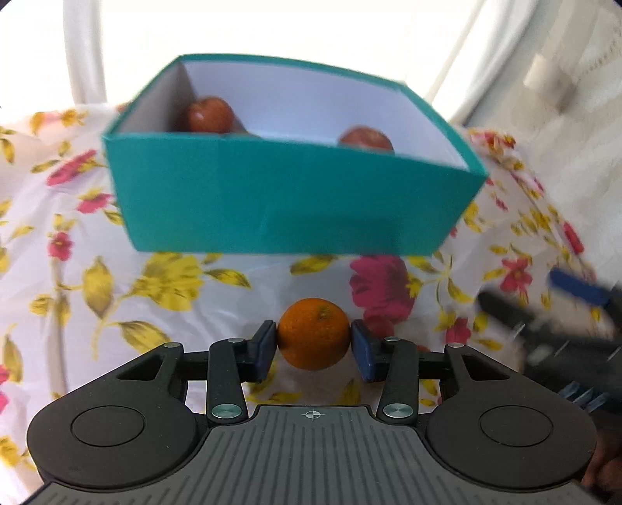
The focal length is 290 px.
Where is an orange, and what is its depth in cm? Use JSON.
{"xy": [314, 328], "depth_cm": 12.4}
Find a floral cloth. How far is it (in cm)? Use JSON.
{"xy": [85, 304], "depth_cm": 17.2}
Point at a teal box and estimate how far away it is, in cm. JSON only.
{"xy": [288, 190], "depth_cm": 18.6}
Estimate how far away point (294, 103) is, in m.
0.331
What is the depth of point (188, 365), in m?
0.086
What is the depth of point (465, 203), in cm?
22.5
